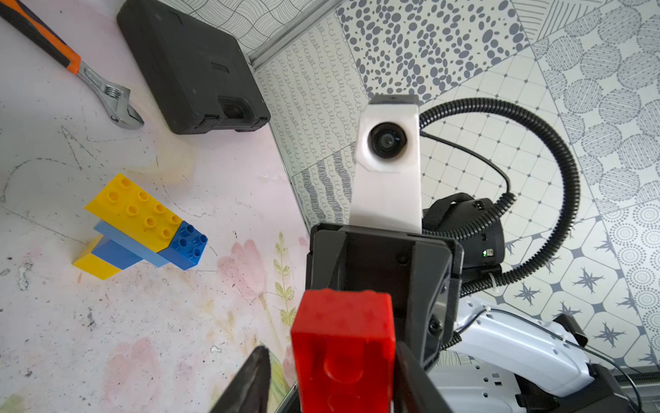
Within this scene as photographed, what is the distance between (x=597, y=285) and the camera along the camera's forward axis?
1.776ft

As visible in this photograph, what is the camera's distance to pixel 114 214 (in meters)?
0.210

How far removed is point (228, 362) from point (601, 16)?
855 millimetres

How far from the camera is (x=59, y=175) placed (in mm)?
282

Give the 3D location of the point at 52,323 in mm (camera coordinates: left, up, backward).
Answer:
(254, -100, -238)

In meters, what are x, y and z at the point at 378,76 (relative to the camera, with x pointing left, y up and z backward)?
(-0.121, 0.308, -0.670)

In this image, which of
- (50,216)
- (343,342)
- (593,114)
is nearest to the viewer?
(343,342)

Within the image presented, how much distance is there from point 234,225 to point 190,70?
24.7cm

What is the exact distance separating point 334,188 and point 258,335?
0.426 metres

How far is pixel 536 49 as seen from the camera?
0.536 meters

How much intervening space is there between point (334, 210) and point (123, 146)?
20.06 inches

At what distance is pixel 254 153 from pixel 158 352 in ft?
1.351

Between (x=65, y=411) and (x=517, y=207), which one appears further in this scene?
(x=517, y=207)

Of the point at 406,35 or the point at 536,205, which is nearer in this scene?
the point at 536,205

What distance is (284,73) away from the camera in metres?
0.776

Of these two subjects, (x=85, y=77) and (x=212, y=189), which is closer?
(x=85, y=77)

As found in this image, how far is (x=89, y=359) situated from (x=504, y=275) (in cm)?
39.8

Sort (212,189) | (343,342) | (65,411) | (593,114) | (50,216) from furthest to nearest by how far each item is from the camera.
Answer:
1. (593,114)
2. (212,189)
3. (50,216)
4. (65,411)
5. (343,342)

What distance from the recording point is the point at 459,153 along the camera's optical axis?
613 millimetres

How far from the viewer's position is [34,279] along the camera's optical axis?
0.783 ft

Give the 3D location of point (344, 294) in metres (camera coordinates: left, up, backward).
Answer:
(-0.005, -0.029, -0.091)

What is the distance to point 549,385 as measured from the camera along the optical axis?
0.305 m

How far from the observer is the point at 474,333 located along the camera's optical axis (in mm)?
294
